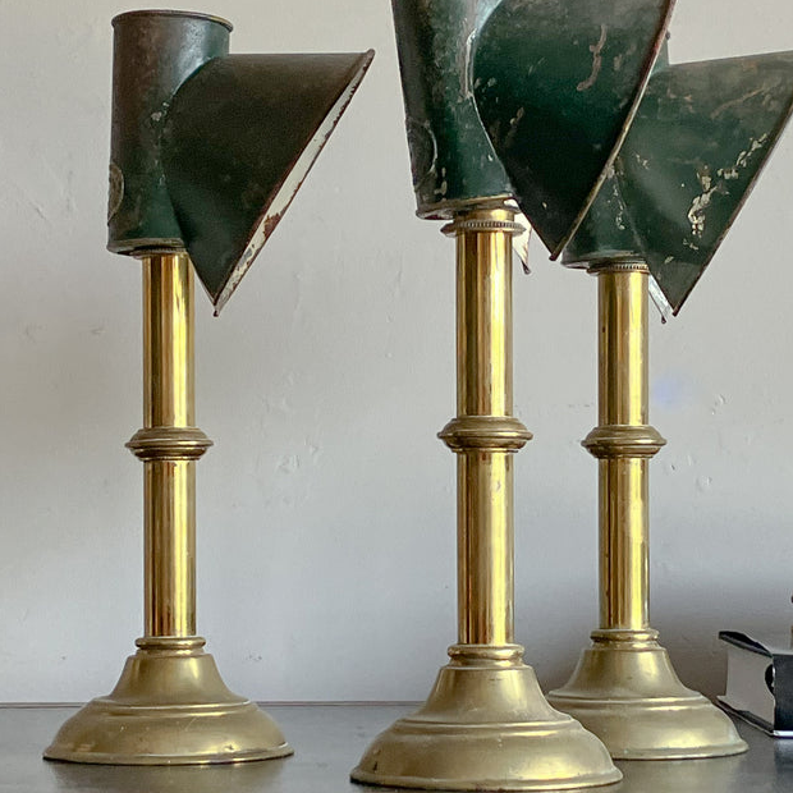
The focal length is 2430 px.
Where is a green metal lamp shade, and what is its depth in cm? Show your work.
Position in the image: (214, 140)
Opposite edges: (170, 250), (244, 56)
Apparent size = √((244 − 170)² + (250 − 56)²) = 208 px
Real size ≈ 10.3 cm
Depth = focal length × real size ÷ apparent size = 2430 × 10.3 ÷ 208 = 120.3 cm
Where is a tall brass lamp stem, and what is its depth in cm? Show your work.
Position in the image: (487, 655)
Opposite edges: (482, 212), (482, 788)
Apparent size = 788 − 212 = 576 px
Real size ≈ 28.0 cm
Depth = focal length × real size ÷ apparent size = 2430 × 28.0 ÷ 576 = 118.1 cm
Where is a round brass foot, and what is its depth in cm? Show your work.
Position in the image: (485, 733)
Opposite edges: (381, 733), (603, 746)
Apparent size = √((603 − 381)² + (746 − 733)²) = 222 px
Real size ≈ 10.5 cm
Depth = focal length × real size ÷ apparent size = 2430 × 10.5 ÷ 222 = 114.9 cm
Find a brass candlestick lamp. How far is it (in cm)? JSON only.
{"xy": [476, 193], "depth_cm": 117.1}
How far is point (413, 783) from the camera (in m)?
1.144
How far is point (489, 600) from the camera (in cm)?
118.6
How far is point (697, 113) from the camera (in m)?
1.217
